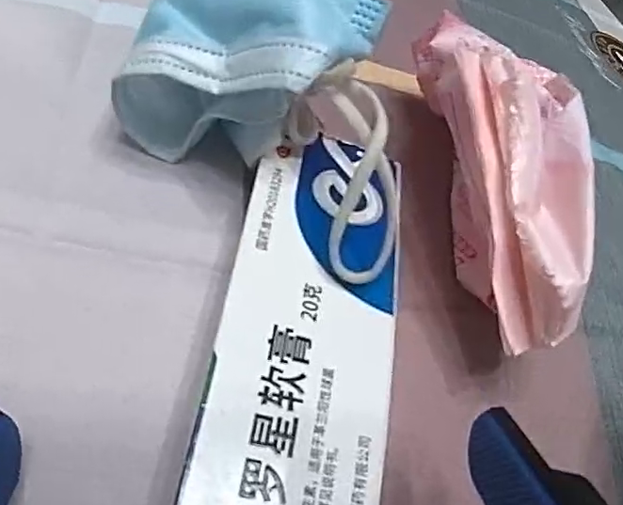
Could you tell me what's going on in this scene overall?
A light blue face mask, a white and blue box with Chinese writing and a pink packet lie close together on a fabric surface in muted pink and grey tones. A pale looped cord rests over the top of the box, and a tan stick-like piece shows between the mask and the packet. Dark blue and black tips poke in at the lower edges, probably the gripper's.
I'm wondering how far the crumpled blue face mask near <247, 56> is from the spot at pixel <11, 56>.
roughly 9.4cm
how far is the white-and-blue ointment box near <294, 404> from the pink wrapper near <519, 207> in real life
roughly 7.4cm
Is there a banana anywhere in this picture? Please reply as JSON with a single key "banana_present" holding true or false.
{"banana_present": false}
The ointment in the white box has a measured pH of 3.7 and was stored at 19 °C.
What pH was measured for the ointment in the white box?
The ointment's measured pH was 3.7.
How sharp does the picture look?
Slightly soft and a bit grainy
